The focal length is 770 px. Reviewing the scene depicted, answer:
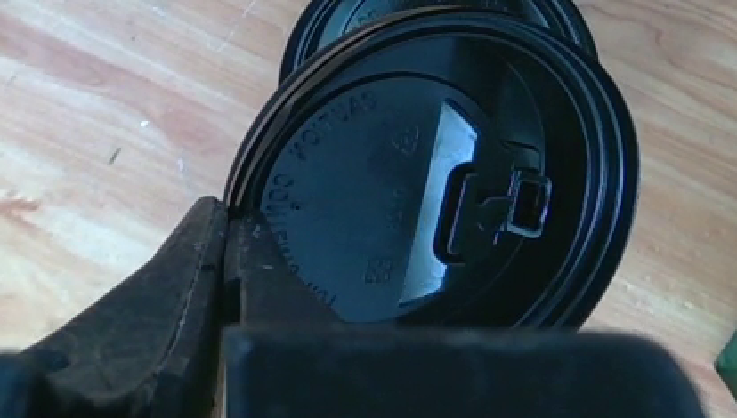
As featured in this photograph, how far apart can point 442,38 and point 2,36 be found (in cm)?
16.4

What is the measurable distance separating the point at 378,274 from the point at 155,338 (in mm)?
87

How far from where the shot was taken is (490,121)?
0.17m

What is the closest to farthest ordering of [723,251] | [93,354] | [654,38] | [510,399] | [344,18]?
[510,399], [93,354], [344,18], [654,38], [723,251]

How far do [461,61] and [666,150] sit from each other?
0.453 ft

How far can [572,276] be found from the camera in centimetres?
17.5

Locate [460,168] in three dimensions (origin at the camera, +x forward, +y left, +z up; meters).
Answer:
(0.165, -0.019, 0.009)

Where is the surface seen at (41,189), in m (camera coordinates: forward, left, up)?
(0.268, 0.120, 0.007)

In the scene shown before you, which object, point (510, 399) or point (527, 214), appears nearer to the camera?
point (510, 399)

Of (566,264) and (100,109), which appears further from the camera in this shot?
(100,109)

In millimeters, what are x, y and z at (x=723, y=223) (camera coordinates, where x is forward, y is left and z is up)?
(286, -122, -4)

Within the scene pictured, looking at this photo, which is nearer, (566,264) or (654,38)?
(566,264)

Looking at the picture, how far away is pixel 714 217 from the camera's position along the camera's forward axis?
0.934 feet

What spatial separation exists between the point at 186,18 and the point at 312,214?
11.7 centimetres

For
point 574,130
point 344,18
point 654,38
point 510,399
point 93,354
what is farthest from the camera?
point 654,38

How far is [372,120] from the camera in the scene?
154mm

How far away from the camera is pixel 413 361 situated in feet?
0.12

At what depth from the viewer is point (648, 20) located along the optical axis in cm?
25.0

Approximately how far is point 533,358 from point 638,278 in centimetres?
27.4

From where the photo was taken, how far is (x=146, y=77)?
0.25 metres

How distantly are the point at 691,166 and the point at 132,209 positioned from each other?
0.20 metres

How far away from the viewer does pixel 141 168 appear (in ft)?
0.87

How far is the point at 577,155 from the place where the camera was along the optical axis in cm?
17.0
